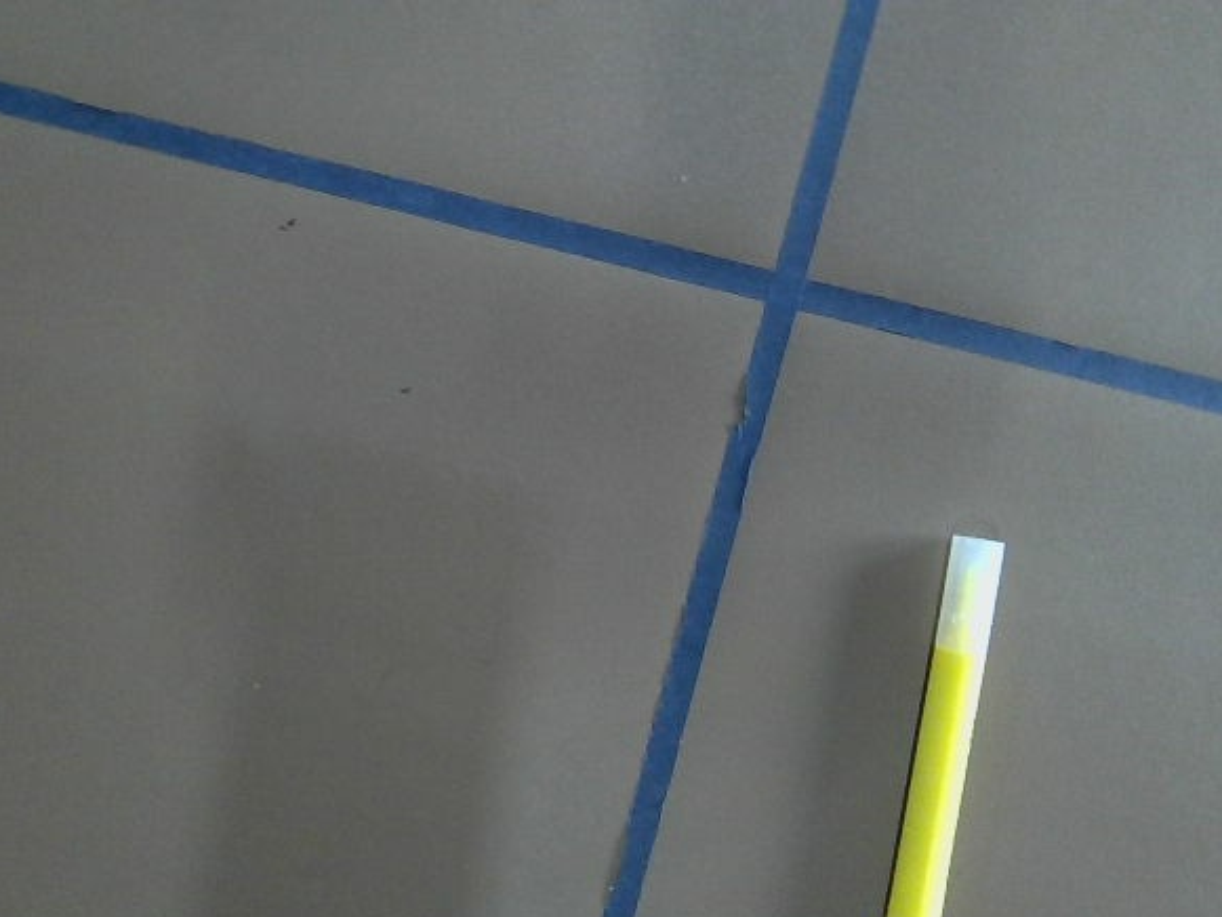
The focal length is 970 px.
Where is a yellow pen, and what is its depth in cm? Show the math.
Position in the image: (941, 777)
Opposite edges: (916, 743), (968, 752)
Apparent size = √((968 - 916)² + (752 - 743)²) = 53 px
Actual size ≈ 1.6 cm
Distance = focal length · actual size / apparent size = 970 · 1.6 / 53 = 29.3 cm
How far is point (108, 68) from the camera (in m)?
0.314
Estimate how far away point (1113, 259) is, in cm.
30.6
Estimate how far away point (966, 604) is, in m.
0.303
